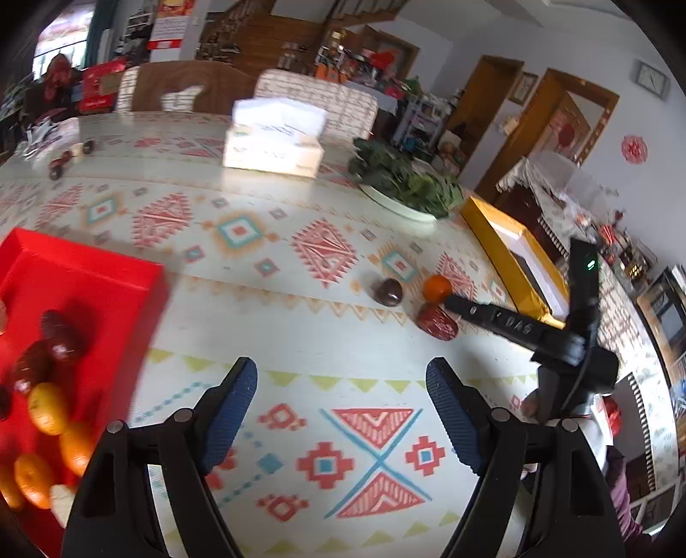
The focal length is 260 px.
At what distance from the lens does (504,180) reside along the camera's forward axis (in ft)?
5.071

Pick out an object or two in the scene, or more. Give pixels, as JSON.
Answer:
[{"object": "red tray", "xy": [86, 275]}]

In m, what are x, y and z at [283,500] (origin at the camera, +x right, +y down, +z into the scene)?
(-0.036, 0.127, 0.119)

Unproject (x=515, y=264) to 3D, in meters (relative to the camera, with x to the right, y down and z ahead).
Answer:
(0.280, -0.041, 0.361)

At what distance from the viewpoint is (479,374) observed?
0.238 m

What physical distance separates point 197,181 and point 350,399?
1.023 ft

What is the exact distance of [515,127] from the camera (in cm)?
189.7

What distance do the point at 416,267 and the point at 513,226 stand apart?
17.24 inches

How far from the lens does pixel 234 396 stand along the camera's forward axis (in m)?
0.086

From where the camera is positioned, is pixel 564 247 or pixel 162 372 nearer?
pixel 162 372

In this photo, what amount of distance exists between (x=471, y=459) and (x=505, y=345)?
0.275 metres

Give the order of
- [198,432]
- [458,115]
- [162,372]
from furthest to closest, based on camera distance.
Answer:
[458,115] > [162,372] > [198,432]

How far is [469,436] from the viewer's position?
0.226 feet

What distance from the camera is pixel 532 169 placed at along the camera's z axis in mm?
1314

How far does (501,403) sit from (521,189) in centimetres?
178.6

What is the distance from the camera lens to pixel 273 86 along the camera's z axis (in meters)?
0.622

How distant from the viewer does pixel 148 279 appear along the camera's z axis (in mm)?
161

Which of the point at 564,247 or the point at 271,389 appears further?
the point at 564,247
